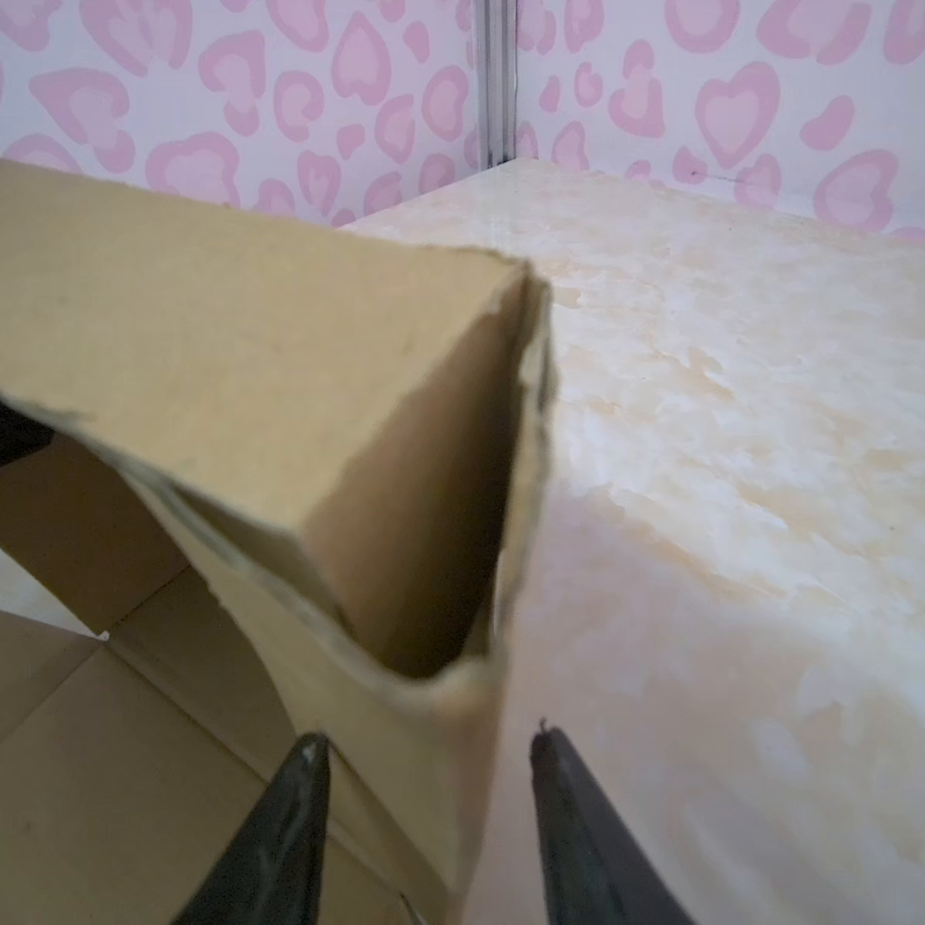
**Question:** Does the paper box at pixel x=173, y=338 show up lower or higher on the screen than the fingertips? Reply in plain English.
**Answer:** The paper box at pixel x=173, y=338 is higher in the 2D image.

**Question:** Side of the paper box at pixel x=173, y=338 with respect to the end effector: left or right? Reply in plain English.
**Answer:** Hmm, left.

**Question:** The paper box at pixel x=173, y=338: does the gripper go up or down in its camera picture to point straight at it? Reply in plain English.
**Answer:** Direction: up.

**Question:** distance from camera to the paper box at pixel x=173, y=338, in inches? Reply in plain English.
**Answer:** I'd say 2.7 inches.

